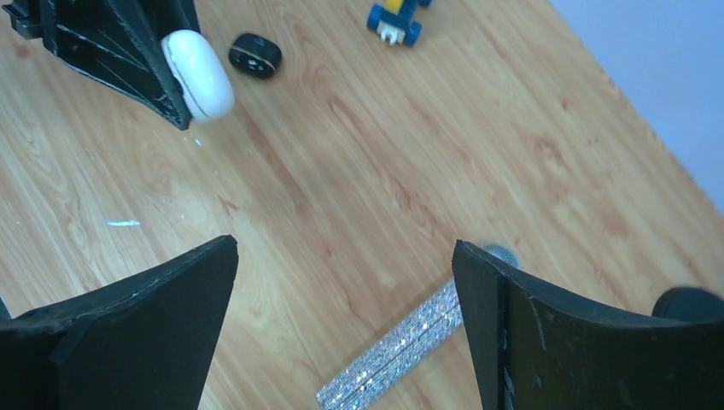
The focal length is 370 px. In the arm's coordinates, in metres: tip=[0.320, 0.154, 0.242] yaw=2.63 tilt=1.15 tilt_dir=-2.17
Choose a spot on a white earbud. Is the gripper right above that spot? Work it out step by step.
White earbud: at (197, 68)
Going straight down, the gripper lands at: (310, 280)
Gap right in the image ≈ -0.079 m
Gap up in the image ≈ 0.109 m
Image right, in the arm's axes = (cos(yaw), sin(yaw)) = (cos(2.63), sin(2.63)) = (-0.872, 0.490)
Image up, in the arm's axes = (-sin(yaw), cos(yaw)) = (-0.490, -0.872)
Move = gap right × image right + gap up × image up = -0.079 × (-0.872, 0.490) + 0.109 × (-0.490, -0.872) = (0.015, -0.134) m
Goal = tip + move = (0.320, 0.154) + (0.015, -0.134) = (0.335, 0.020) m
Distance to move = √(0.015² + (-0.134)²) = 0.135 m
Lined up (within 0.02 m)? 0.135 ≥ 0.02, so no
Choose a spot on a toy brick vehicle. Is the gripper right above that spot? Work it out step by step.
Toy brick vehicle: at (390, 21)
Going straight down, the gripper lands at: (310, 280)
Gap right in the image ≈ 0.078 m
Gap up in the image ≈ 0.284 m
Image right, in the arm's axes = (cos(yaw), sin(yaw)) = (cos(2.63), sin(2.63)) = (-0.872, 0.490)
Image up, in the arm's axes = (-sin(yaw), cos(yaw)) = (-0.490, -0.872)
Move = gap right × image right + gap up × image up = 0.078 × (-0.872, 0.490) + 0.284 × (-0.490, -0.872) = (-0.207, -0.209) m
Goal = tip + move = (0.320, 0.154) + (-0.207, -0.209) = (0.113, -0.055) m
Distance to move = √((-0.207)² + (-0.209)²) = 0.294 m
Lined up (within 0.02 m)? 0.294 ≥ 0.02, so no
